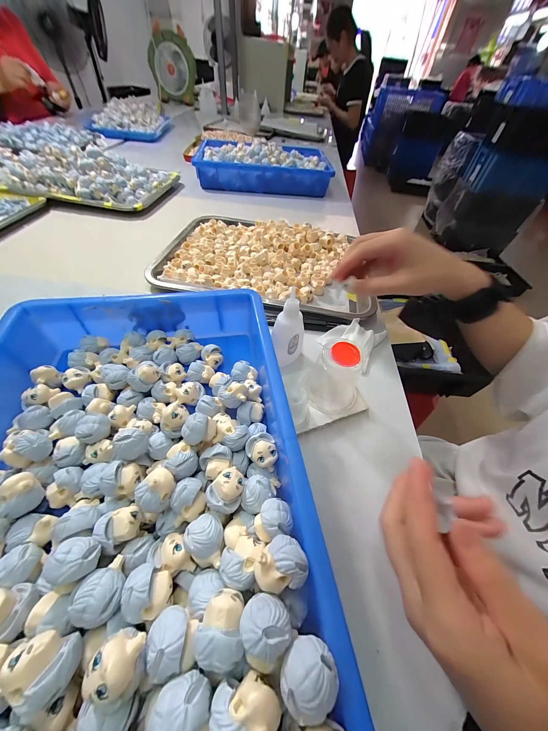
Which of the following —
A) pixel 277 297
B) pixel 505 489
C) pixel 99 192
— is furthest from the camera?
pixel 99 192

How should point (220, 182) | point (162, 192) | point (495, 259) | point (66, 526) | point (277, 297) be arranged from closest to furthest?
point (66, 526)
point (277, 297)
point (162, 192)
point (220, 182)
point (495, 259)

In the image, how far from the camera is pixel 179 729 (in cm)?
9.2

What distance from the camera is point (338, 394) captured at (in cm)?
26.4

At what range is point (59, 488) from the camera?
17.9cm

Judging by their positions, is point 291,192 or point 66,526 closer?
point 66,526

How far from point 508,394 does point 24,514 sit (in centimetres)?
48.5

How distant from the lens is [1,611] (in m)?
0.125

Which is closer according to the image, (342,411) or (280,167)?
(342,411)

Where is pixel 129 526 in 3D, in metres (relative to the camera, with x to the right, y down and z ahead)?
(-0.093, 0.103, 0.155)

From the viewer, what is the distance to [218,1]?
99.2 centimetres

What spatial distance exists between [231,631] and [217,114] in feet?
5.958

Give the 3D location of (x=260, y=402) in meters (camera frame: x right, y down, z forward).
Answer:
(-0.013, 0.037, 0.242)

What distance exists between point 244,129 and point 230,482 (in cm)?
146.1

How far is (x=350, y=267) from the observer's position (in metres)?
0.277

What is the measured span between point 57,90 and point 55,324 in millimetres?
1317

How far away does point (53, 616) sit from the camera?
126mm

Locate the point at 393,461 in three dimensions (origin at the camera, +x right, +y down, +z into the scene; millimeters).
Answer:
(113, 91, 230)

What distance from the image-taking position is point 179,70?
1.210 m

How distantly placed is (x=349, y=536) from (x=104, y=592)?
0.165 m

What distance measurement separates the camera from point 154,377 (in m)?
0.234

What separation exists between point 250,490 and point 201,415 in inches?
2.59

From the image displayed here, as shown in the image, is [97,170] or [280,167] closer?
[97,170]
